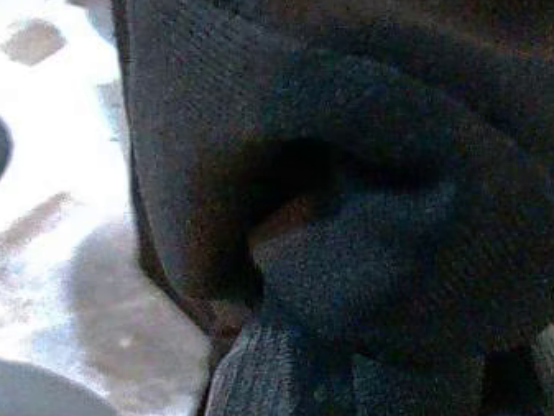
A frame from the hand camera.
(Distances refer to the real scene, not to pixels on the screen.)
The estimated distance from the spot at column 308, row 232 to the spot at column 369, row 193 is 0.7 cm.
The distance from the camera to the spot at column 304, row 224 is 6.3 cm.
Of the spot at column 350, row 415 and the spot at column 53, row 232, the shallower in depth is the spot at column 350, row 415.
